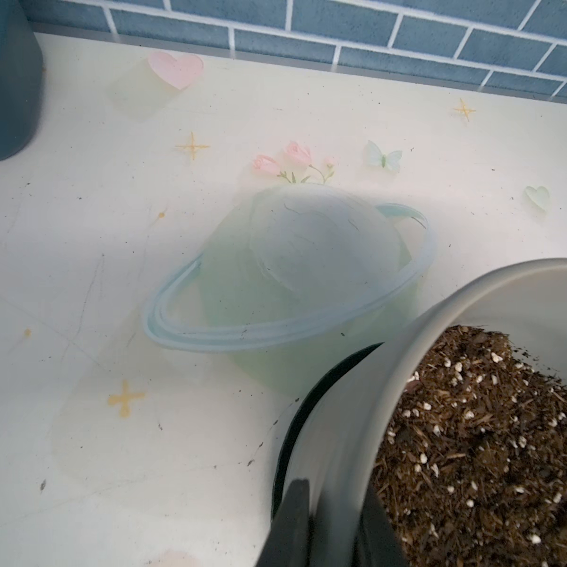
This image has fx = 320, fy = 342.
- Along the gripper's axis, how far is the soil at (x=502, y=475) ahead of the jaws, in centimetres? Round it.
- 4 centimetres
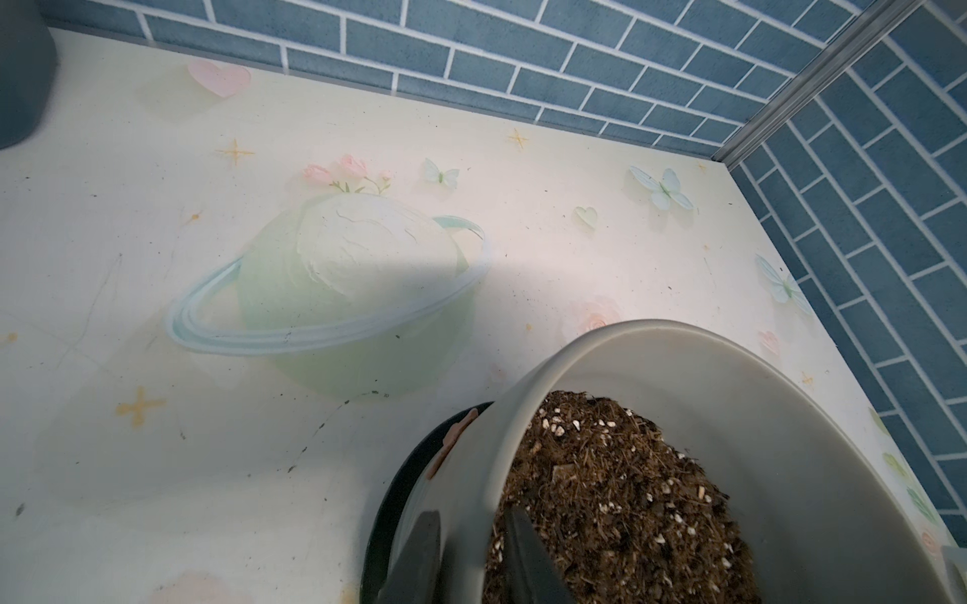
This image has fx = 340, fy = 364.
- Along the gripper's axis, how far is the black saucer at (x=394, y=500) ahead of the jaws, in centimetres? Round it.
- 9 centimetres
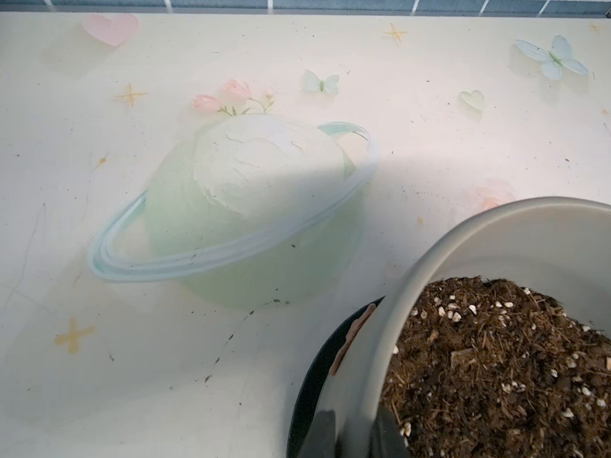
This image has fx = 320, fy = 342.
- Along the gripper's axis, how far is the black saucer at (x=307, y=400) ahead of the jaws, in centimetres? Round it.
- 10 centimetres
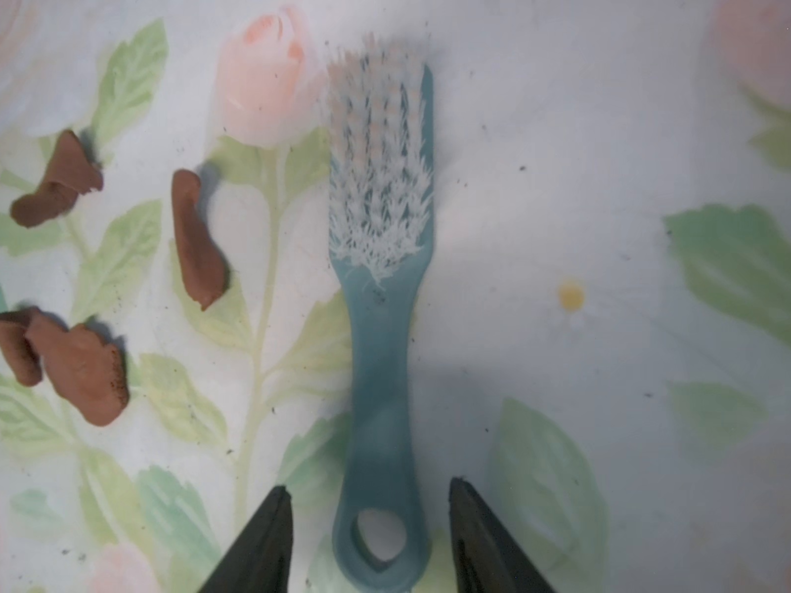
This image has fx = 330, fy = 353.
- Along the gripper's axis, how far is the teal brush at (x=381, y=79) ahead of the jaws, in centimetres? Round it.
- 8 centimetres
